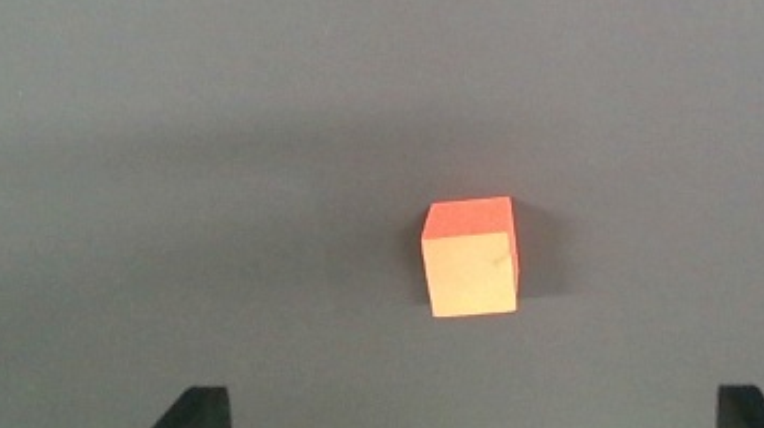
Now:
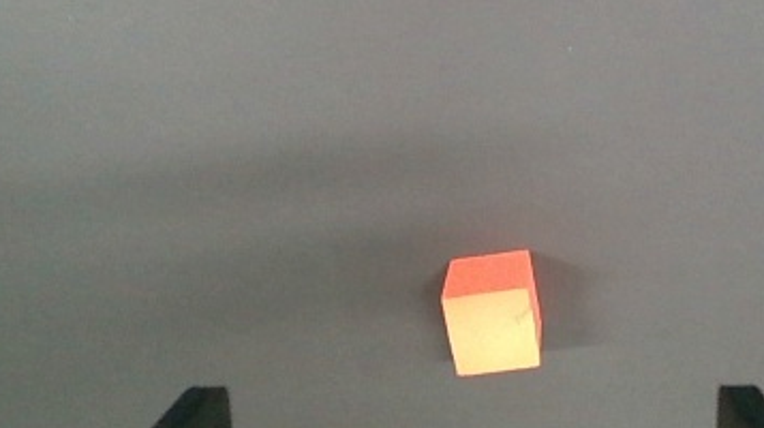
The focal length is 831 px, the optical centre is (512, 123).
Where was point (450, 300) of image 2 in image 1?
[429, 242]
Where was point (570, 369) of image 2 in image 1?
[546, 315]
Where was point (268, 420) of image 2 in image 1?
[241, 356]
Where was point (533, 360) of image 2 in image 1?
[510, 305]
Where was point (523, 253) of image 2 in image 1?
[504, 199]
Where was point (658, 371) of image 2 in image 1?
[631, 323]
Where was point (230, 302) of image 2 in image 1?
[207, 237]
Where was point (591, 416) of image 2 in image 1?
[564, 365]
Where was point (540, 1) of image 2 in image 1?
out of view
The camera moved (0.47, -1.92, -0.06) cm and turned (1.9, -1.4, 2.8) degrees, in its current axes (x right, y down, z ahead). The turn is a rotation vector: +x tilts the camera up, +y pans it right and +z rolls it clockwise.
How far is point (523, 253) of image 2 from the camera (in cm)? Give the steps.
In image 1: (504, 199)
Lens distortion: small
Without the rotation = (504, 199) rotated by (-1.9, 1.4, -2.8) degrees = (529, 227)
Parallax in y = 227 - 253 = -26 px
Pixels from centre = 227 - 123 = 104 px
Depth = (focal length * move down - pixels from centre * move ahead) / parallax = (831 * (-1.92) - 104 * (-0.06)) / (-26) = (-1595.52 - (-6.24)) / (-26) = -1589.28 / (-26) = 61.1 cm
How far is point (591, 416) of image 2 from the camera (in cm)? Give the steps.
In image 1: (564, 365)
Lens distortion: small
Without the rotation = (564, 365) rotated by (-1.9, 1.4, -2.8) degrees = (598, 392)
Parallax in y = 392 - 416 = -24 px
Pixels from centre = 392 - 123 = 269 px
Depth = (focal length * move down - pixels from centre * move ahead) / parallax = (831 * (-1.92) - 269 * (-0.06)) / (-24) = (-1595.52 - (-16.14)) / (-24) = -1579.38 / (-24) = 65.8 cm
